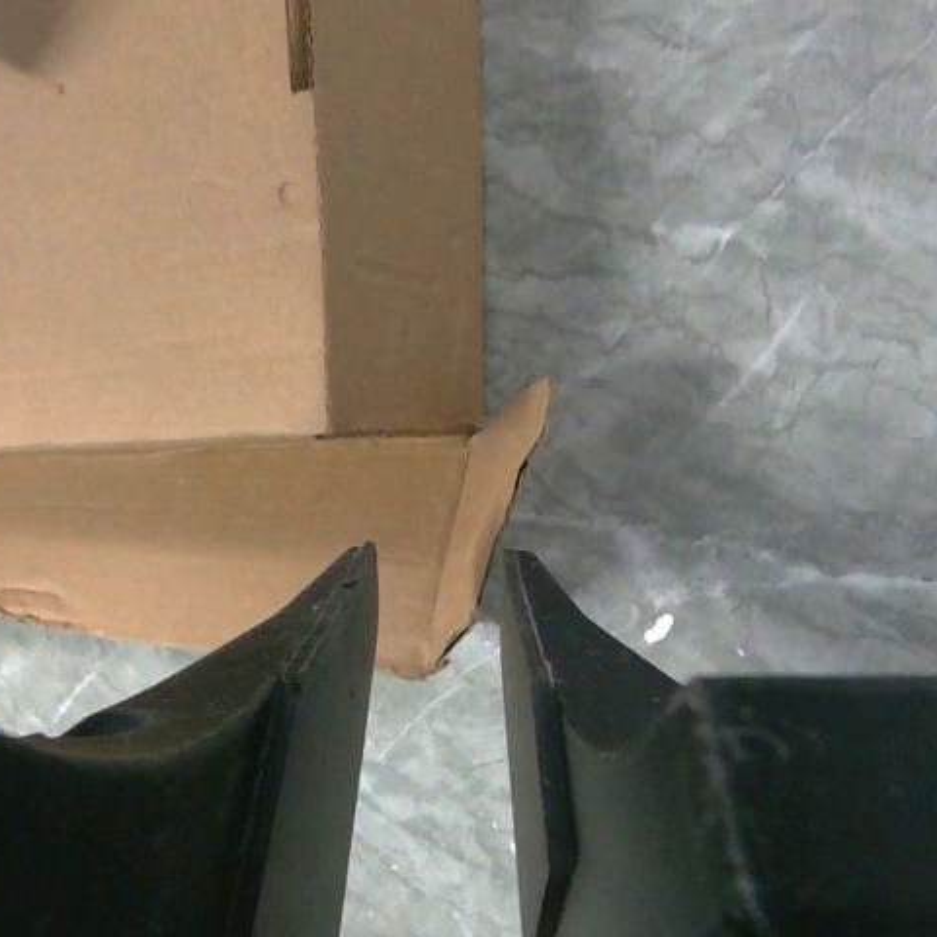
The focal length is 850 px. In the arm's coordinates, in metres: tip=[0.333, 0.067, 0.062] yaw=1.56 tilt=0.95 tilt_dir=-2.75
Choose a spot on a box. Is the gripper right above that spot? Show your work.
Box: pixel (81, 254)
Spot straight below the gripper: (560, 539)
Gap right in the picture ~ -0.079 m
Gap up in the picture ~ 0.062 m
Picture right, in the arm's axes = (cos(yaw), sin(yaw)) = (cos(1.56), sin(1.56)) = (0.011, 1.000)
Picture up, in the arm's axes = (-sin(yaw), cos(yaw)) = (-1.000, 0.011)
Move = gap right * picture right + gap up * picture up = -0.079 * (0.011, 1.000) + 0.062 * (-1.000, 0.011) = (-0.063, -0.078) m
Target = tip + move = (0.333, 0.067) + (-0.063, -0.078) = (0.270, -0.011) m
Length of the move = sqrt((-0.063)**2 + (-0.078)**2) = 0.100 m
Lined up (within 0.02 m)? 0.100 >= 0.02, so no
